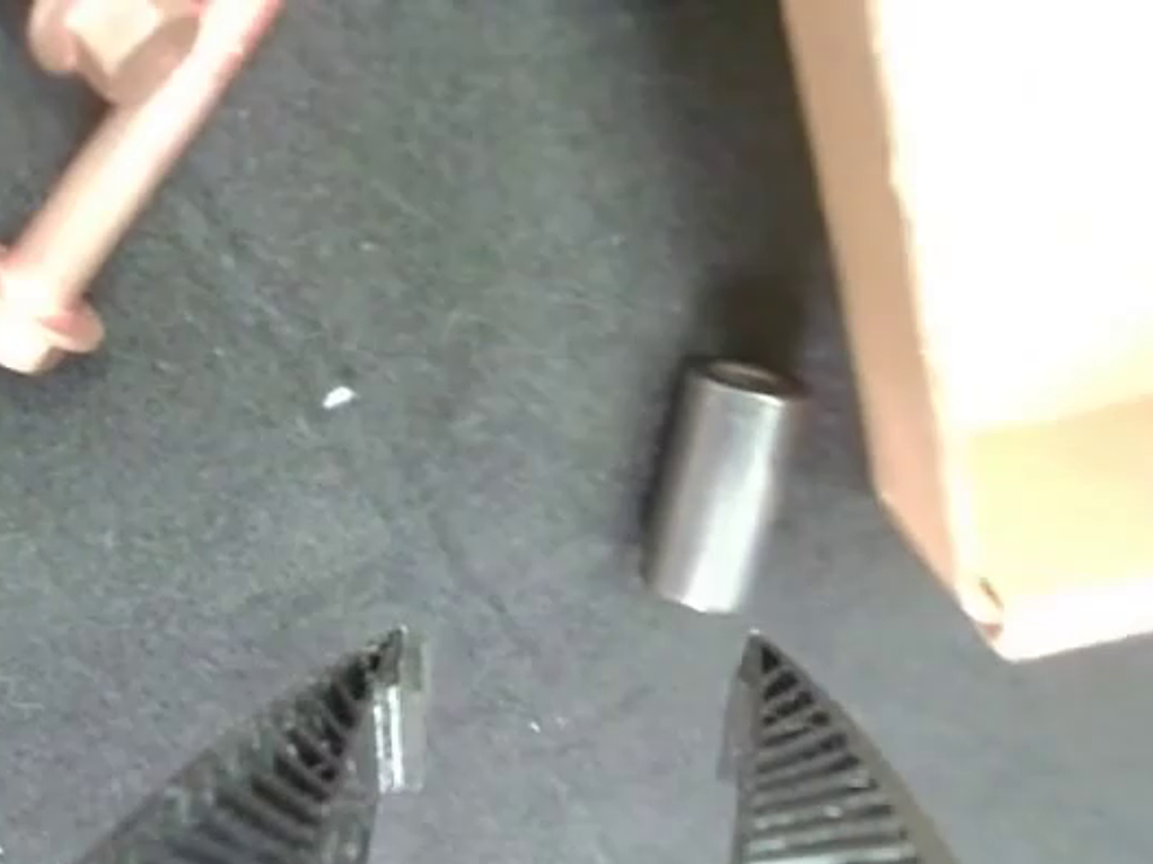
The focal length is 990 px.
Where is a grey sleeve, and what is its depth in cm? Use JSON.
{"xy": [723, 488], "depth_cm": 16.1}
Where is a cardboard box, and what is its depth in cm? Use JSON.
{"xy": [987, 263], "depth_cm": 15.0}
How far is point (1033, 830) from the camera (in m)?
0.201
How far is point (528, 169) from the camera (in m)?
0.149
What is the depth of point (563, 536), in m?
0.173
